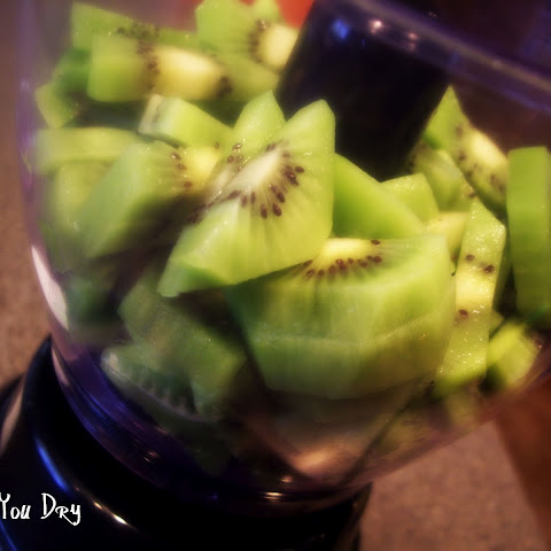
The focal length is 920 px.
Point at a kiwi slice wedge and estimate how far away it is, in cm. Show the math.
Location: (350, 316)
Edges: (249, 341), (454, 290)
Apparent span = sqrt((454 - 249)**2 + (341 - 290)**2) = 211 px
Actual span ~ 4.3 cm
Depth = focal length * actual span / apparent span = 920 * 4.3 / 211 = 18.7 cm
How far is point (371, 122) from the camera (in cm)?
22.8
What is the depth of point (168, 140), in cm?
20.6
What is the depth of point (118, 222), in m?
0.194
